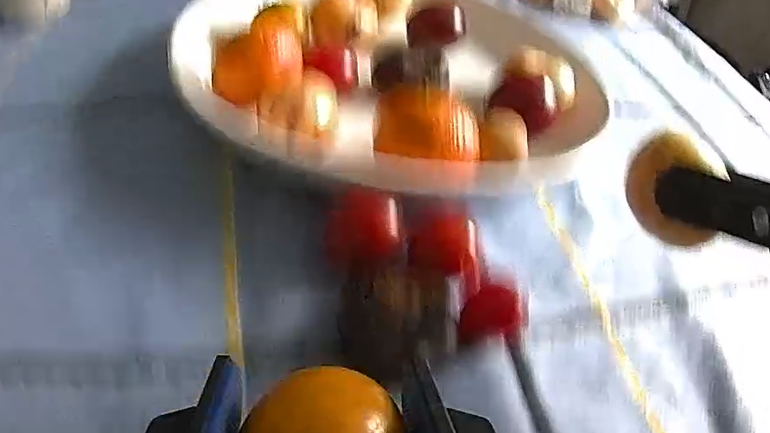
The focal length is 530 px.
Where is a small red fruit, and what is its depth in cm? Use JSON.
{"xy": [494, 312], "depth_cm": 18.2}
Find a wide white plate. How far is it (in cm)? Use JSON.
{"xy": [225, 8], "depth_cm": 31.8}
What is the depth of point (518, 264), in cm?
22.5
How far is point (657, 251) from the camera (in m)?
0.239
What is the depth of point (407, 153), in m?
0.215
